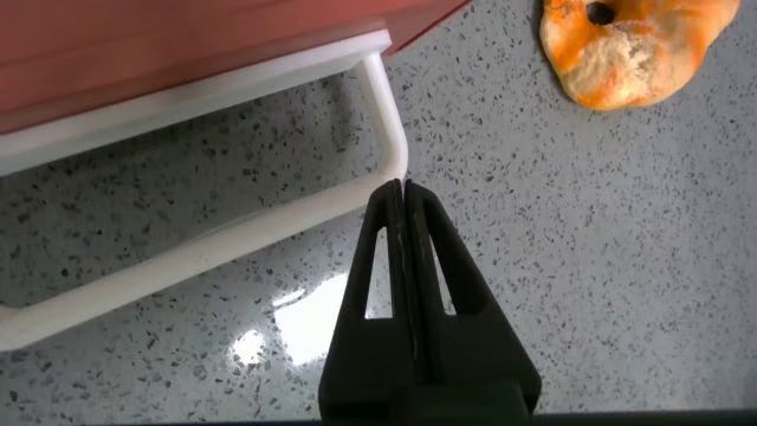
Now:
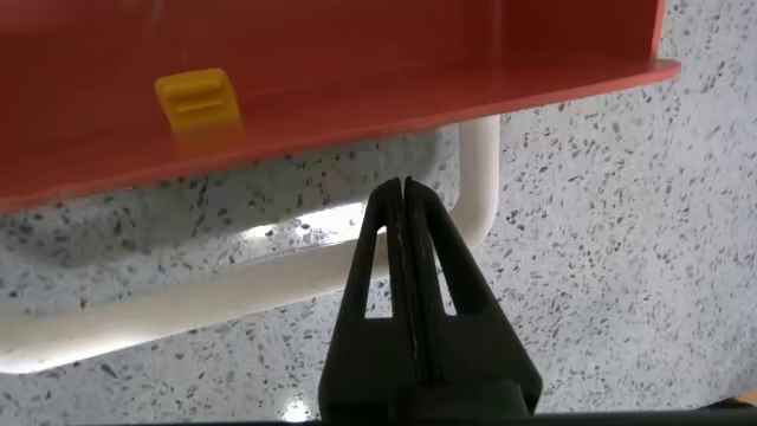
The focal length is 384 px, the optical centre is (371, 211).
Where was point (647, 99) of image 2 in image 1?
[551, 241]
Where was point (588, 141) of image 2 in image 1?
[520, 279]
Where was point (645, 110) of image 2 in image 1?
[552, 248]
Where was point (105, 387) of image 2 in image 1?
out of view
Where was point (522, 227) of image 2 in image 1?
hidden
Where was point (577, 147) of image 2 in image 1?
[514, 284]
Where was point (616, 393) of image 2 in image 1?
out of view
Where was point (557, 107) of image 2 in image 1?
[492, 263]
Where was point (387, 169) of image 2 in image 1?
hidden
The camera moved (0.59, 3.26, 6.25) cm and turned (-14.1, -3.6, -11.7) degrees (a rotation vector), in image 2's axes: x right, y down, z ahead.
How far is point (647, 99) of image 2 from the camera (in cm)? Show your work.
Same point in image 1: (551, 241)
Lens distortion: small
Without the rotation = (551, 241) rotated by (14.1, 3.6, 11.7) degrees = (581, 186)
Disparity in y = 186 - 99 = 87 px
Pixels from centre = 186 - 211 = -25 px
Depth = (focal length · move down - pixels from centre · move ahead) / disparity = (384 · 3.26 - (-25) · 6.25) / 87 = (1251.84 - (-156.25)) / 87 = 1408.09 / 87 = 16.2 cm
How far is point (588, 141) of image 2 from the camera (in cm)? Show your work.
Same point in image 1: (520, 279)
Lens distortion: small
Without the rotation = (520, 279) rotated by (14.1, 3.6, 11.7) degrees = (537, 216)
Disparity in y = 216 - 141 = 75 px
Pixels from centre = 216 - 211 = 5 px
Depth = (focal length · move down - pixels from centre · move ahead) / disparity = (384 · 3.26 - 5 · 6.25) / 75 = (1251.84 - 31.25) / 75 = 1220.59 / 75 = 16.3 cm
